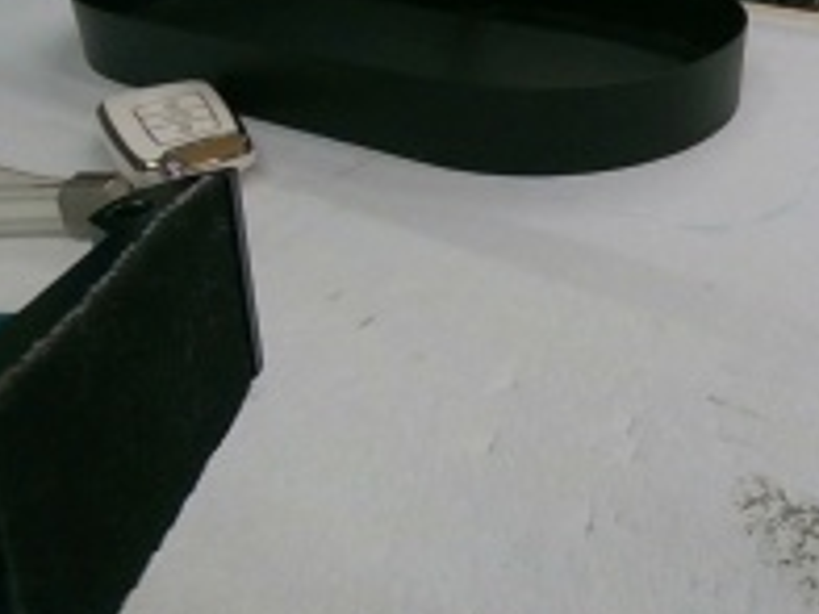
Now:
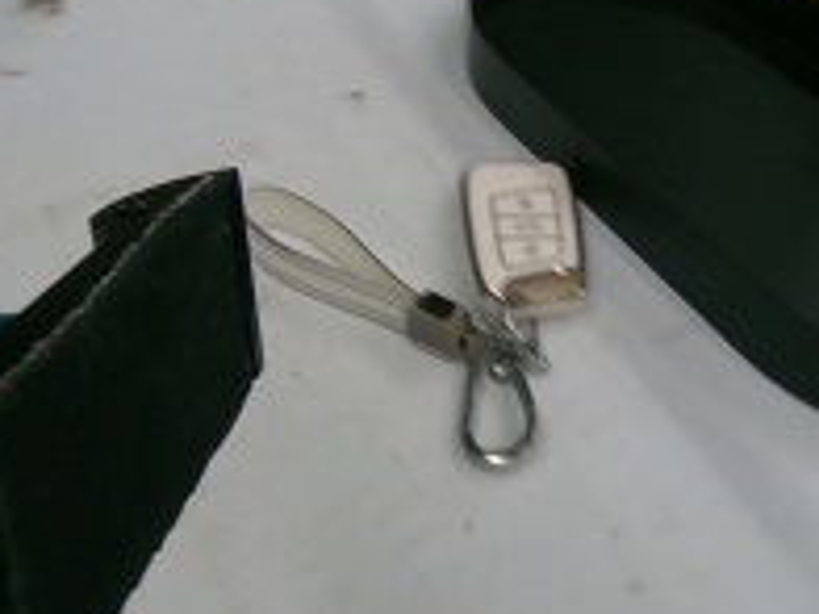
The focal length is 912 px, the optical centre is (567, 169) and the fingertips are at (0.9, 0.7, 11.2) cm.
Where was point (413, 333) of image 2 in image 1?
[72, 223]
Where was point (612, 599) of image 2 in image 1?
[345, 335]
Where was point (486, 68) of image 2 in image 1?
[105, 36]
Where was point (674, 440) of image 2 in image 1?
[375, 226]
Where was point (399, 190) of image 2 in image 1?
[31, 150]
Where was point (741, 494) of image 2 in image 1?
[452, 240]
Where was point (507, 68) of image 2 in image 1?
[127, 19]
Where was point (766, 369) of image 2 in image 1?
[451, 162]
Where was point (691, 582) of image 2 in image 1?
[420, 303]
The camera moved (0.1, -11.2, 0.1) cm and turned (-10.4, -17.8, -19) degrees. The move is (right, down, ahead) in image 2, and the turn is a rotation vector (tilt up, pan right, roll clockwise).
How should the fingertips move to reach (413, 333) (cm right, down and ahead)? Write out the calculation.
In image 1: (72, 223)
Lens distortion: small
With the camera's turn undone = (72, 223) rotated by (10.4, 17.8, 19) degrees = (420, -45)
Shift in y = -45 − 333 = -378 px
Pixels from centre = -45 − 169 = -214 px
Depth = (focal length × move down − pixels from centre × move ahead) / shift = (912 × (-11.2) − (-214) × 0.1) / (-378) = (-10214.4 − (-21.4)) / (-378) = -10193 / (-378) = 27.0 cm
Right of the camera = (x − centre x) × depth / focal length = (413 − 567) × 27.0 / 912 = -4.6 cm
Down from the camera = (y − centre y) × depth / focal length = (333 − 169) × 27.0 / 912 = 4.9 cm
From the fingertips = (right, down, depth) − fingertips = (-4.6, 4.9, 27.0) − (0.9, 0.7, 11.2) = (-5.5, 4.2, 15.8) cm
Between the fingers? no
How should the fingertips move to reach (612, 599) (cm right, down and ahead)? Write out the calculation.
In image 1: (345, 335)
Lens distortion: small
With the camera's turn undone = (345, 335) rotated by (10.4, 17.8, 19) degrees = (616, 135)
Shift in y = 135 − 599 = -464 px
Pixels from centre = 135 − 169 = -34 px
Depth = (focal length × move down − pixels from centre × move ahead) / shift = (912 × (-11.2) − (-34) × 0.1) / (-464) = (-10214.4 − (-3.4)) / (-464) = -10211 / (-464) = 22.0 cm
Right of the camera = (x − centre x) × depth / focal length = (612 − 567) × 22.0 / 912 = 1.1 cm
Down from the camera = (y − centre y) × depth / focal length = (599 − 169) × 22.0 / 912 = 10.4 cm
From the fingertips = (right, down, depth) − fingertips = (1.1, 10.4, 22.0) − (0.9, 0.7, 11.2) = (0.2, 9.7, 10.8) cm
Between the fingers? no
